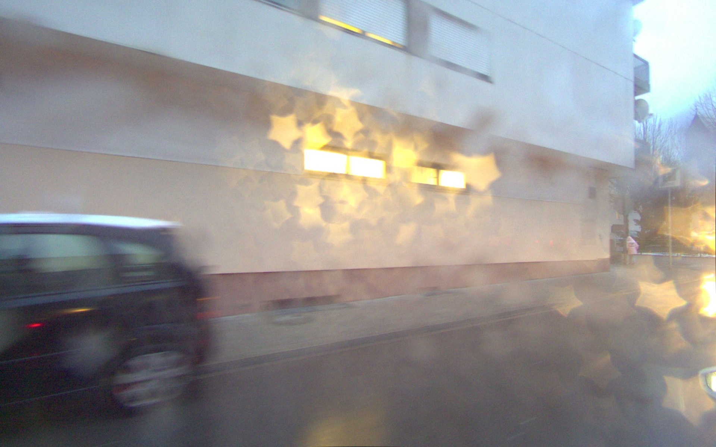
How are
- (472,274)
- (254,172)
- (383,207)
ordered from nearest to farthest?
(254,172), (383,207), (472,274)

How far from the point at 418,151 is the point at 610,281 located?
6714mm

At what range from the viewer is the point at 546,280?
34.8 ft

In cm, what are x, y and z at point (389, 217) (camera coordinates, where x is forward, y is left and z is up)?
(854, -67, 20)

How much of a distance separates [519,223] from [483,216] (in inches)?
61.5

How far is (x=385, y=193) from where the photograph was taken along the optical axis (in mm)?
8489

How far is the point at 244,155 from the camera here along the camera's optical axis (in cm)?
680

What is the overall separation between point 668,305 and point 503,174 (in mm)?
4940

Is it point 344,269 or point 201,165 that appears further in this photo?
point 344,269

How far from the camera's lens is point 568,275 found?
472 inches

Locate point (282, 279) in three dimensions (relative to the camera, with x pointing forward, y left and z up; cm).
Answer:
(717, 152, -100)

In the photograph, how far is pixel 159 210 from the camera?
19.8 ft

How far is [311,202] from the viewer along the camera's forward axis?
24.6 ft

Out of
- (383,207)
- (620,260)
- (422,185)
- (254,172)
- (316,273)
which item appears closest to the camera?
(254,172)

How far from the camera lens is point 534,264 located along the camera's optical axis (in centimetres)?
1155

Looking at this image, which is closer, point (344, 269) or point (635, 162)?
point (344, 269)

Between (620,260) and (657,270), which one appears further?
(620,260)

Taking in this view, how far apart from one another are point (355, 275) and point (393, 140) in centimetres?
317

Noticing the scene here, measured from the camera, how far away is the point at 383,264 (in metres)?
8.43

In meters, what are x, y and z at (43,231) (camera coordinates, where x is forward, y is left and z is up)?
(2.95, 2.55, -0.04)

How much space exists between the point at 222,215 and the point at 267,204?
34.1 inches

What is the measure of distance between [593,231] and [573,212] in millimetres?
1512

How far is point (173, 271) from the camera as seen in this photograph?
3.34m
